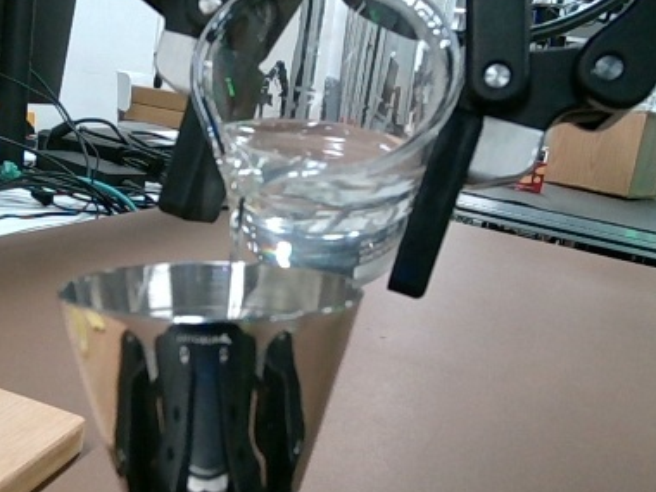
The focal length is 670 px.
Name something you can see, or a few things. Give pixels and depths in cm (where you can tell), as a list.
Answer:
- clear glass beaker (323, 121)
- steel cone-shaped cup (213, 384): 9.3 cm

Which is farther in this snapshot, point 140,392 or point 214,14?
point 214,14

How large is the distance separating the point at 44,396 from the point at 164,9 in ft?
0.856

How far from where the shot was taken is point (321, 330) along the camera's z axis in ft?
0.338

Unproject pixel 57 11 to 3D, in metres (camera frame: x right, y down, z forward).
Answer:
(-0.450, -0.391, 1.068)

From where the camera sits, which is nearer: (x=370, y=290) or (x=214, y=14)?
(x=214, y=14)

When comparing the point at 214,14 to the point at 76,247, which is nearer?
the point at 214,14

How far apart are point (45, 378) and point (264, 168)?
284 millimetres

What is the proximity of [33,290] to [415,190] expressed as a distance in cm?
43.6

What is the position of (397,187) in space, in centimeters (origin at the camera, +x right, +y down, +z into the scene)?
(1.6, -1.3, 15.4)

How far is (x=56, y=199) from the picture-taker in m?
0.855

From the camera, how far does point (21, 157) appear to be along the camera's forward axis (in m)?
0.889

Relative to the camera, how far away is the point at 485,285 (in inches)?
31.84

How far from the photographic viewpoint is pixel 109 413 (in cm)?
9.8

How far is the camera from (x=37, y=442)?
28.6cm

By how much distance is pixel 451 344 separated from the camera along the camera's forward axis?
0.579m

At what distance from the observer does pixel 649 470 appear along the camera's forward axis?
419 mm

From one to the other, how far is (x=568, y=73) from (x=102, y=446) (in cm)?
27.1
